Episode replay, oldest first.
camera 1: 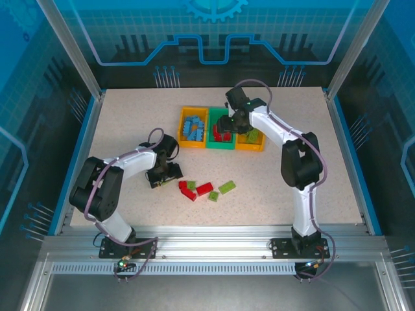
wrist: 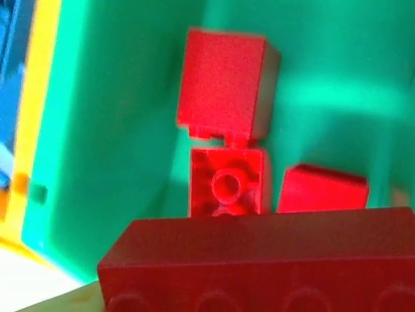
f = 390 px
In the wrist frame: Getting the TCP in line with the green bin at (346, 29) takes 3.2 centimeters to the right and 4.5 centimeters up.
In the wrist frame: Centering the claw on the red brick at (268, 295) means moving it 0.1 centimeters to the left and 1.9 centimeters up.
